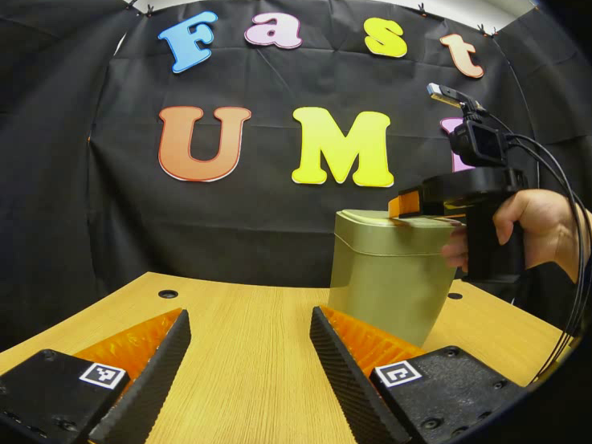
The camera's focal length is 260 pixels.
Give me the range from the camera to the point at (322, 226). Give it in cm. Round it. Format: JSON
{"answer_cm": 79}
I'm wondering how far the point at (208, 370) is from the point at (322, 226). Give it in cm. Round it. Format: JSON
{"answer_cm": 58}
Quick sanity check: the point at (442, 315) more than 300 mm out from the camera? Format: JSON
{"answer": true}
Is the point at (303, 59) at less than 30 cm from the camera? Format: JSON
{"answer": false}
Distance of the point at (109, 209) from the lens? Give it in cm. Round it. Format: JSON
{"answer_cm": 68}
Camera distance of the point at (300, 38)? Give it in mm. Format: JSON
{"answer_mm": 747}
